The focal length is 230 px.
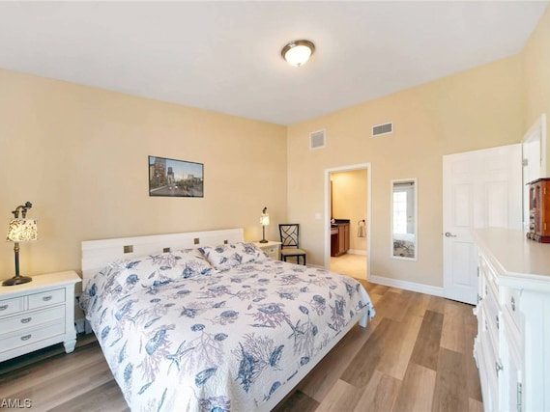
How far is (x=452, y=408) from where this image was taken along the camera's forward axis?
1.53 m

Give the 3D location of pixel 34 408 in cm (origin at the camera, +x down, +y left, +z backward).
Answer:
(138, 164, -160)

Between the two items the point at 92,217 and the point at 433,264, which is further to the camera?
the point at 433,264

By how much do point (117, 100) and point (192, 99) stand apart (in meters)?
0.92

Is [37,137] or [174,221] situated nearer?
[37,137]

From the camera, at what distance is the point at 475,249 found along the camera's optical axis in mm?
2918

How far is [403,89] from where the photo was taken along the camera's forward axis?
3.38 m

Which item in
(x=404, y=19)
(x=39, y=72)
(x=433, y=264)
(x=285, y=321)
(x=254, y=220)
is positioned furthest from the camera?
(x=254, y=220)

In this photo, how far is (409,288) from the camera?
351 cm

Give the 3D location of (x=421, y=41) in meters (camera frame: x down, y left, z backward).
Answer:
(-1.63, -1.45, -2.29)

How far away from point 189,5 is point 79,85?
1.82 m

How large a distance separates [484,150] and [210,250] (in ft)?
11.9

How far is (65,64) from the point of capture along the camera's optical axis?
237cm

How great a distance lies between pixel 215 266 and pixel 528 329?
2.60m

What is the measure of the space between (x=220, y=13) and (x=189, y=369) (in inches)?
97.9

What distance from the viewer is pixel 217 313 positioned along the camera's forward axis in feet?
5.34

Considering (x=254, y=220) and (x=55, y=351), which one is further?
(x=254, y=220)

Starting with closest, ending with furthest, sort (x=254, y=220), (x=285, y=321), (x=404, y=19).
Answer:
(x=285, y=321) < (x=404, y=19) < (x=254, y=220)

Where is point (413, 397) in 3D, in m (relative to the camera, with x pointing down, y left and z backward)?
(1.34, -0.97, -1.63)

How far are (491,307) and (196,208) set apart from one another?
11.0 feet

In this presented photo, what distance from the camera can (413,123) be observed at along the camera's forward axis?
340 centimetres

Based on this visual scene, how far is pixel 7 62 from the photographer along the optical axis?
2.26 metres

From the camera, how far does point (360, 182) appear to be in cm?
636
